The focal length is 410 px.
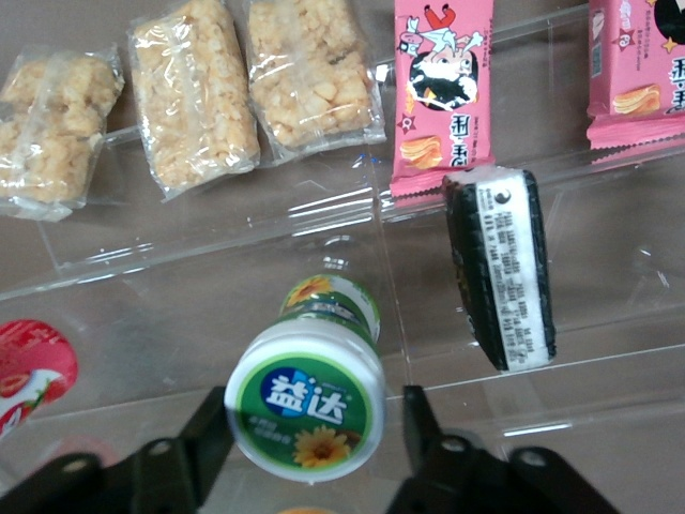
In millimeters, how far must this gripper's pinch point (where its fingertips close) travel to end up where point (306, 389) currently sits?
23

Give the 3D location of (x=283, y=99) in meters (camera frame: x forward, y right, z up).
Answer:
(0.229, -0.036, 0.088)

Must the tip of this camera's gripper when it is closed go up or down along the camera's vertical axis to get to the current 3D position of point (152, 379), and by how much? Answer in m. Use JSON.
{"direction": "down", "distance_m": 0.045}

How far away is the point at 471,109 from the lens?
0.209 m

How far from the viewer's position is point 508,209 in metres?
0.143

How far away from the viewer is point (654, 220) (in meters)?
0.273

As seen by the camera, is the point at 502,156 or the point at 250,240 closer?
the point at 502,156

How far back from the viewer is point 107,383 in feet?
1.098

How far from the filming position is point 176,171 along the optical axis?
0.804ft

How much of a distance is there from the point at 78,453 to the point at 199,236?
21.2 cm

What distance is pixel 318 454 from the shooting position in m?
0.140

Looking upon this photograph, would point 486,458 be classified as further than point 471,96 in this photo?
No

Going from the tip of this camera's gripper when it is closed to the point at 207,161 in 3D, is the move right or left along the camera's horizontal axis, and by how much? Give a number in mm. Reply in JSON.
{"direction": "left", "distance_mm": 71}

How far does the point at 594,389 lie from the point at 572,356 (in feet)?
0.104

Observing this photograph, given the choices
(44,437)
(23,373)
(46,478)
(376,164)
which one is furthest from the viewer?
(44,437)

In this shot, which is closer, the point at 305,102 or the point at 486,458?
the point at 486,458

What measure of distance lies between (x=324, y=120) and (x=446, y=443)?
174 mm

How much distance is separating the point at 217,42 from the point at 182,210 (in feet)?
0.383

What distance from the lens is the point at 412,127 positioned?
0.214 m

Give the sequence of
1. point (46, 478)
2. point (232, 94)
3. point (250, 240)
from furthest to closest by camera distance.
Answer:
point (250, 240), point (232, 94), point (46, 478)

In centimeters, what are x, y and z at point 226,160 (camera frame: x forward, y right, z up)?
(23.6, -6.9, 5.6)

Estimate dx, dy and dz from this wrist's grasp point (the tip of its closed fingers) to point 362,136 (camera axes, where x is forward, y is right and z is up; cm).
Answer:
(7.3, 1.8, 12.0)

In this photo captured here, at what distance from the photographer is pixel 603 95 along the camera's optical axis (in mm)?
214

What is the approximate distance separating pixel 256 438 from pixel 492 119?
236mm

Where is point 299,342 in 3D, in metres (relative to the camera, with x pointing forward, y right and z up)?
(0.135, -0.016, -0.028)

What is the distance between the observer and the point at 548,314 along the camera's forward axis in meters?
0.153

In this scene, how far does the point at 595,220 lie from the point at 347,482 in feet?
0.753
